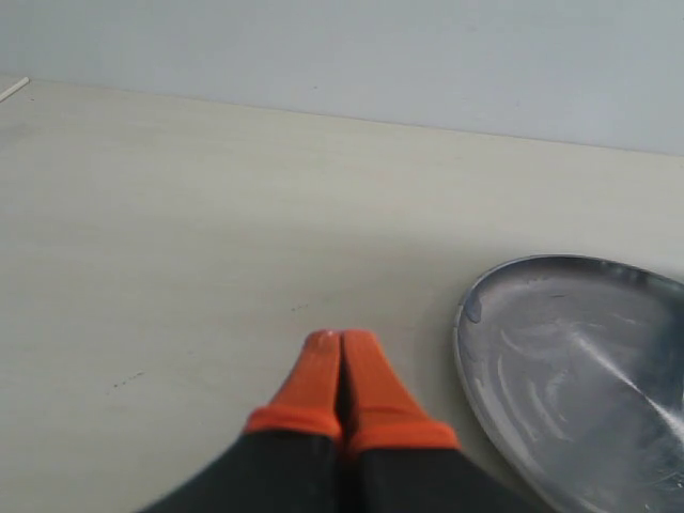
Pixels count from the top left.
In the comparison between the spot at (623, 137) and the spot at (44, 199), the closer to the camera is the spot at (44, 199).
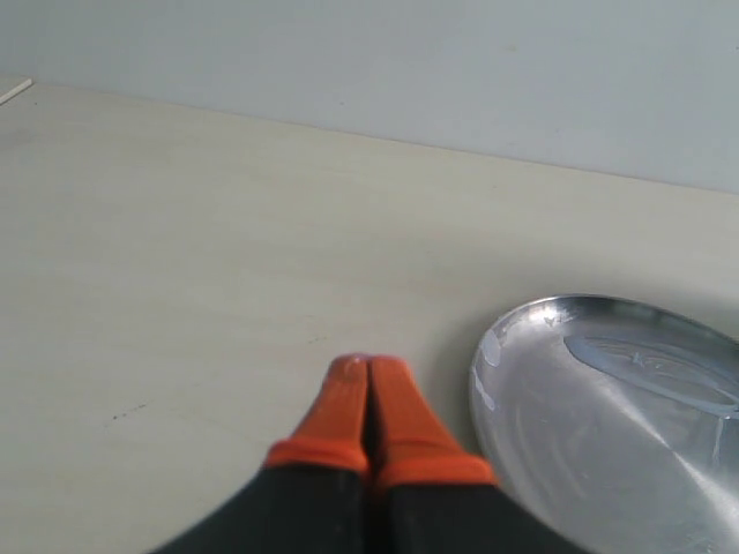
In the comparison between the spot at (579, 470) and the spot at (371, 468), the closer to the camera is the spot at (371, 468).
